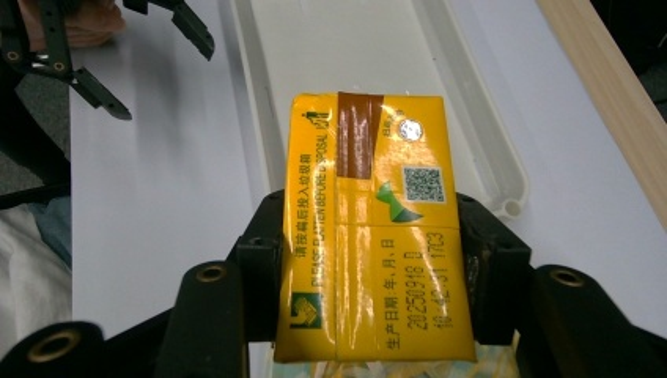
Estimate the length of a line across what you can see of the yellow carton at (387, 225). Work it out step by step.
Actual size ≈ 4.2 cm
Opposite edges: (284, 227), (458, 225)
Size in the image = √((458 − 284)² + (227 − 225)²) = 174 px
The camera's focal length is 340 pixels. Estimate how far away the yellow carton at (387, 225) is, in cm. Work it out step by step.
Depth = focal length × actual size / size in the image = 340 × 4.2 / 174 = 8.2 cm
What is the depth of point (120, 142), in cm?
31.2
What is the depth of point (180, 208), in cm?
29.4
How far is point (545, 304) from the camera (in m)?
0.062
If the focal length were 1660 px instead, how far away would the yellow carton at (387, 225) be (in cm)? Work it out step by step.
Depth = focal length × actual size / size in the image = 1660 × 4.2 / 174 = 40.1 cm
